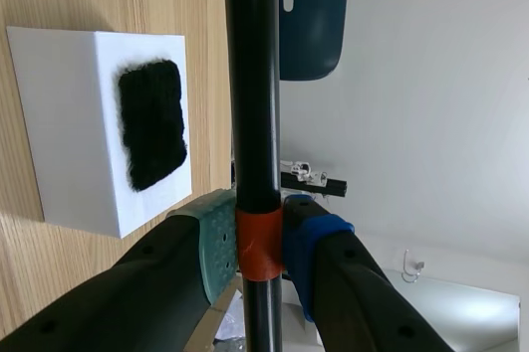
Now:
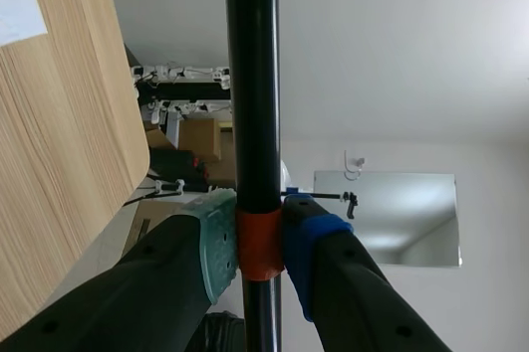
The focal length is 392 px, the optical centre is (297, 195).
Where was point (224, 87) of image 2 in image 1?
[300, 179]
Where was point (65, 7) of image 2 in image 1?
[198, 151]
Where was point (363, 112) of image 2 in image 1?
[427, 218]
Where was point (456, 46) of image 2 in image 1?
[528, 172]
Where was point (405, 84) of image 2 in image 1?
[474, 198]
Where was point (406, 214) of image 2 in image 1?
[463, 327]
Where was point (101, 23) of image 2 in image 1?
[218, 157]
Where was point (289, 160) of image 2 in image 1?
hidden
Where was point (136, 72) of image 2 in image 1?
hidden
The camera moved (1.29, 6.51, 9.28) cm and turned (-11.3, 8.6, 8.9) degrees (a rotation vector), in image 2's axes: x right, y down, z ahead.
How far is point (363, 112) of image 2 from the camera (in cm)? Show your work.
Match in image 1: (427, 218)
Lens distortion: small
Without the rotation = (427, 218) rotated by (11.3, -8.6, -8.9) degrees = (362, 126)
Shift in y = 126 − 112 = 14 px
Pixels from centre = 126 − 195 = -69 px
Depth = (focal length × move down − pixels from centre × move ahead) ÷ shift = (392 × 6.51 − (-69) × 9.28) ÷ 14 = (2551.92 − (-640.32)) ÷ 14 = 3192.24 ÷ 14 = 228.0 cm
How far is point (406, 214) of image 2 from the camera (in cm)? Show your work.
Match in image 1: (463, 327)
Lens distortion: small
Without the rotation = (463, 327) rotated by (11.3, -8.6, -8.9) degrees = (403, 221)
Shift in y = 221 − 214 = 7 px, too small to triangulate
Estimated depth ≈ 260.4 cm
